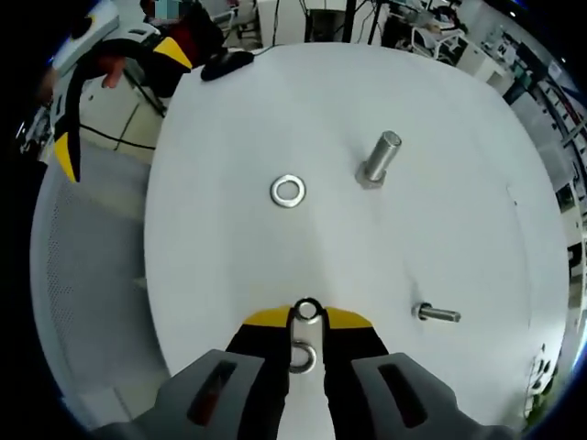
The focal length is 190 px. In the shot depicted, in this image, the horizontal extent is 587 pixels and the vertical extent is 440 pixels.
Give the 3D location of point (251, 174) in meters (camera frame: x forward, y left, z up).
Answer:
(0.197, 0.051, 0.053)

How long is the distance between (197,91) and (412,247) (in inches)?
16.00

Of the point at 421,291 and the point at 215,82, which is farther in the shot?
the point at 215,82

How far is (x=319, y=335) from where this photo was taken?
0.497 ft

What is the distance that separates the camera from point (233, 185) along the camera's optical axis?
194 mm

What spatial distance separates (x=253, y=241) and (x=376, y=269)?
0.117 meters

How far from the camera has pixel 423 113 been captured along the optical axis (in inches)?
9.11

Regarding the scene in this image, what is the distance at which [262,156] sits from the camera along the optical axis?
204mm

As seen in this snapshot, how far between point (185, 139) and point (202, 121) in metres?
0.037

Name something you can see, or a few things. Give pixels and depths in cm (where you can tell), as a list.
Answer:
- small bolt (438, 314): 12.1 cm
- held washer (306, 313)

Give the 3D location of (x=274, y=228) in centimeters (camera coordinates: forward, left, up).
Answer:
(18.0, 2.4, -0.4)

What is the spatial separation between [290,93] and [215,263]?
0.811ft

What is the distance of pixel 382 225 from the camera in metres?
0.180

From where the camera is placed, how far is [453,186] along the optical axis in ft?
0.632

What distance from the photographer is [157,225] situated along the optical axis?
18.3 centimetres

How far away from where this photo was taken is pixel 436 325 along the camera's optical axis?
147 millimetres

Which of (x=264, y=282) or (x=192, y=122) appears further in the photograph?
(x=192, y=122)

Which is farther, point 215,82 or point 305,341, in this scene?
point 215,82
